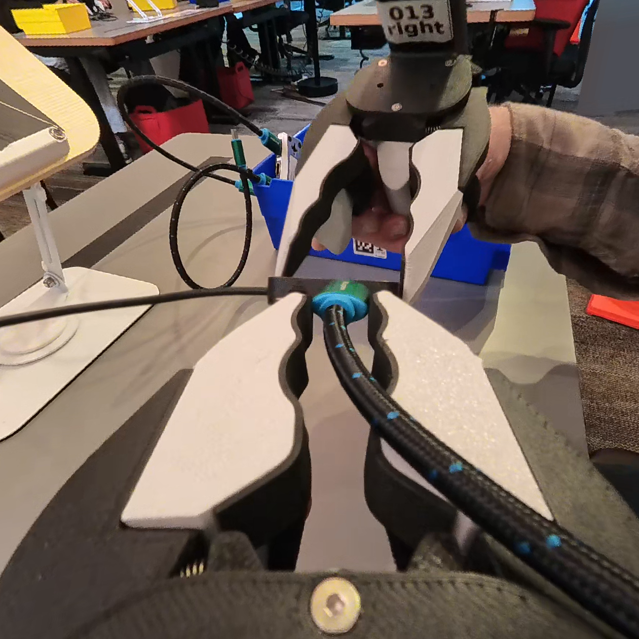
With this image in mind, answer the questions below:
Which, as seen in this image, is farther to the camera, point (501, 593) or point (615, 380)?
point (615, 380)

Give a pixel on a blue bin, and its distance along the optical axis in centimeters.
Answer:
(480, 261), 41.5 centimeters

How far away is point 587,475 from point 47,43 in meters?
2.760

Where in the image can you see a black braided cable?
[454, 461]

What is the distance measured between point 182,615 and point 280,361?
5.4cm

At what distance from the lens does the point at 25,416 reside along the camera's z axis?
35.8 centimetres

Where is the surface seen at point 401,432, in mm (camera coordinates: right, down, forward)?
(16, 22, 75)

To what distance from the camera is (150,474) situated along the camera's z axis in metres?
0.070

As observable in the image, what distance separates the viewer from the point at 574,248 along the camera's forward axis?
30.5cm

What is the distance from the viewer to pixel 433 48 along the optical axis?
0.762ft

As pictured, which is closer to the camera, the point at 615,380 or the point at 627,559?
the point at 627,559

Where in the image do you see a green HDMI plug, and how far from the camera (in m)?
(341, 292), 0.134 m

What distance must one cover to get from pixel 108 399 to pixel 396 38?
1.176ft

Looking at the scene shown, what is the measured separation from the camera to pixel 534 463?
2.69 inches

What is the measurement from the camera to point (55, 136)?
0.367 metres

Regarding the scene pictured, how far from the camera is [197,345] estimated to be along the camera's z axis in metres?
0.410

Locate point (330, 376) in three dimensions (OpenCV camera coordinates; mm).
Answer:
(11, 54, 363)

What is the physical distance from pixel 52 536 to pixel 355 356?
0.063m

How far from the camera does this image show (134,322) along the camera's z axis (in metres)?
0.444

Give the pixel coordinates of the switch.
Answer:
[287, 284]
